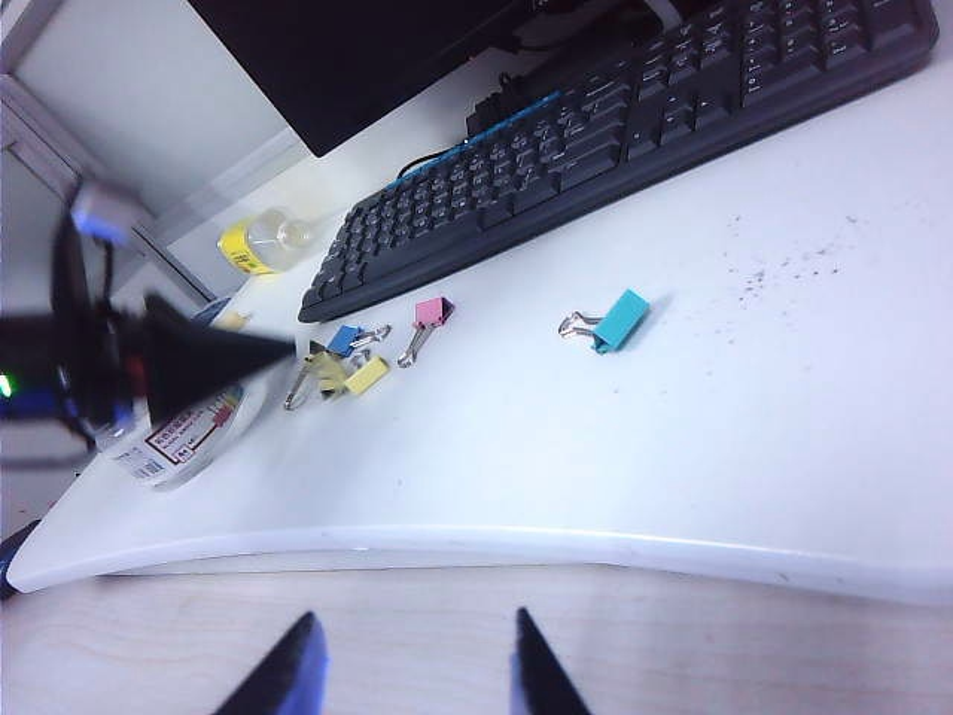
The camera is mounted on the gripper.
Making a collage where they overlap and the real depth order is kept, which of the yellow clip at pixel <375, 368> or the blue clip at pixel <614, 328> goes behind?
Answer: the yellow clip
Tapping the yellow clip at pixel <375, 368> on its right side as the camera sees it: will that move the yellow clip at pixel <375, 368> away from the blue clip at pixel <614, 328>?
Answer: yes
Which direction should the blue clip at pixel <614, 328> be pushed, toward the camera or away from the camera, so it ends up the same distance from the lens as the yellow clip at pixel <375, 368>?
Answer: away from the camera
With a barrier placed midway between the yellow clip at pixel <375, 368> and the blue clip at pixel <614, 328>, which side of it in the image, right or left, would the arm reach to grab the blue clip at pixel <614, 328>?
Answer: right
